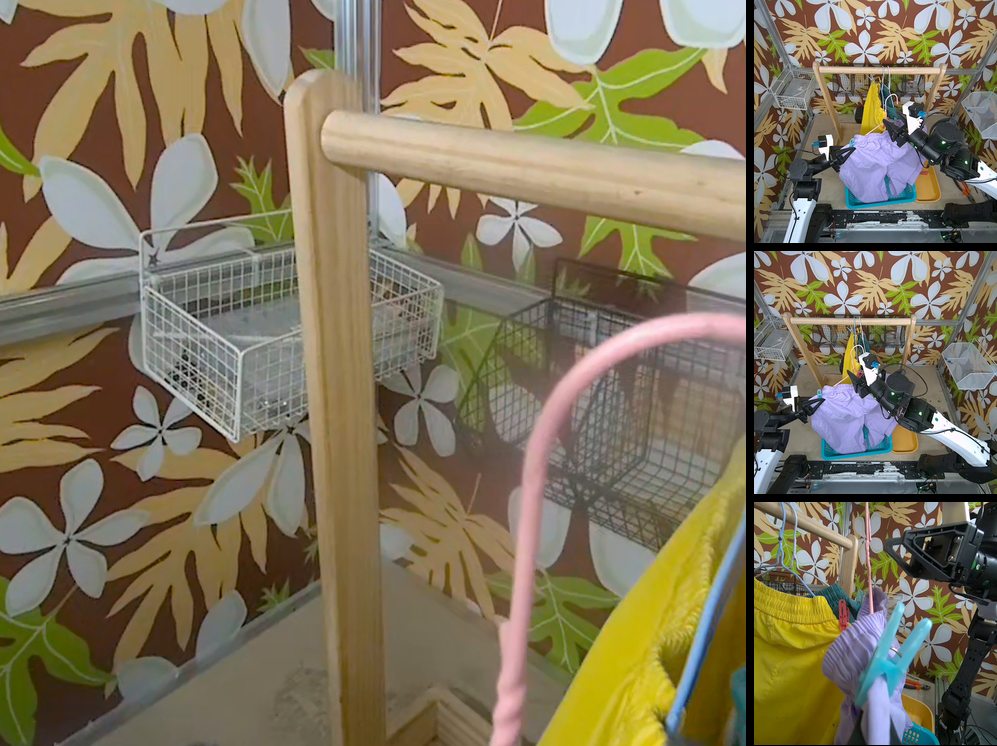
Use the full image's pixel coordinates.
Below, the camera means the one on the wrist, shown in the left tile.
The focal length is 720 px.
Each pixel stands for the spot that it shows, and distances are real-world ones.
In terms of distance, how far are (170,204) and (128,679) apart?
1.596 ft

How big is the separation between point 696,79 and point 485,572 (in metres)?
0.570

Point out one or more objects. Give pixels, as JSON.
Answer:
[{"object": "pink wire hanger", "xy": [535, 510]}]

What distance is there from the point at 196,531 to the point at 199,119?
41.4 cm

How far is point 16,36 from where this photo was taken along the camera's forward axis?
575mm

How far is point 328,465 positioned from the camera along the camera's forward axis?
48.6cm

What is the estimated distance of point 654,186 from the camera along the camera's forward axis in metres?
0.272

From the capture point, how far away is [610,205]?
0.946ft

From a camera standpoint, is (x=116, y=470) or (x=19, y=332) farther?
(x=116, y=470)

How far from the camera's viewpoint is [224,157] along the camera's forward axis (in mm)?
733

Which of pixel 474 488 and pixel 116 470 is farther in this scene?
pixel 474 488

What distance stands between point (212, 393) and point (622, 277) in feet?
1.242

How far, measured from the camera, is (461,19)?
700 millimetres

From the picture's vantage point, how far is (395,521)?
0.986 metres

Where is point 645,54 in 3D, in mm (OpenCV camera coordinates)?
(225, -245, 576)

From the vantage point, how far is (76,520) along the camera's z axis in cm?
72.6

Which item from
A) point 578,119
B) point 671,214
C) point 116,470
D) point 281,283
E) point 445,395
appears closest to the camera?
point 671,214

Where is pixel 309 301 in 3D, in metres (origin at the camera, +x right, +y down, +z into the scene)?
(-0.036, -0.040, 0.444)
